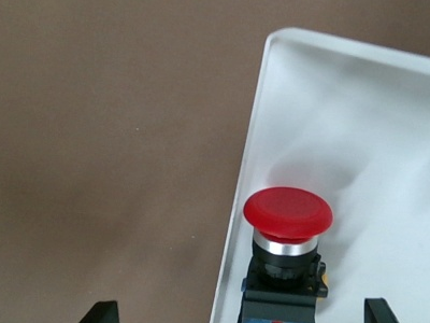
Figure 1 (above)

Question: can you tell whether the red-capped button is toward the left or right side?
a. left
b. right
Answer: b

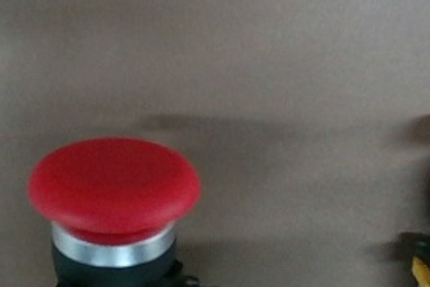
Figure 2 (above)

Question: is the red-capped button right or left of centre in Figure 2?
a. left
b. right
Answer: a

